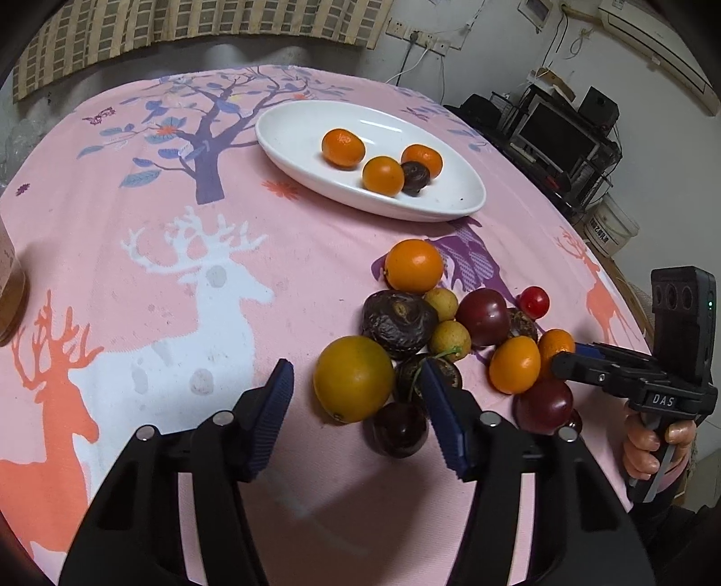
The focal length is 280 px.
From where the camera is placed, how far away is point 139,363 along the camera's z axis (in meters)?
0.108

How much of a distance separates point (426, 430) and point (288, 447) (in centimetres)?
6.5

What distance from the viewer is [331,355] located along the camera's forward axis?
0.117m

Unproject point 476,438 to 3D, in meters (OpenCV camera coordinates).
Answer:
(0.034, 0.041, 0.067)

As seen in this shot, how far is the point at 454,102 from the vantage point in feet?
3.665

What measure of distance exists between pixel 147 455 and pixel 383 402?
0.097 meters

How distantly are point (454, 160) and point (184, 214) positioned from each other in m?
0.316

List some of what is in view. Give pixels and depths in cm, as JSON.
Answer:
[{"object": "yellowish orange", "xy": [354, 379], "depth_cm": 11.0}]

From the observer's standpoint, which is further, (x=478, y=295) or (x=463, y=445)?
(x=478, y=295)

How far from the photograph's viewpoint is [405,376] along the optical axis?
137mm

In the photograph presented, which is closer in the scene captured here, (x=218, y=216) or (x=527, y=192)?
(x=218, y=216)

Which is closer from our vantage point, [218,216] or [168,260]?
[168,260]

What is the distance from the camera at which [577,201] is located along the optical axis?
92.5 cm

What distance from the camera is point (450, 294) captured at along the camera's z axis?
16.8cm

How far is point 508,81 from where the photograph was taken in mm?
1023

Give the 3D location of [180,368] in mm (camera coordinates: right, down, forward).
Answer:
(-89, 36, 116)

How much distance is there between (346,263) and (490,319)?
101 mm

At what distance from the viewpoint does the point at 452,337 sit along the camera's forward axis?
5.92 inches
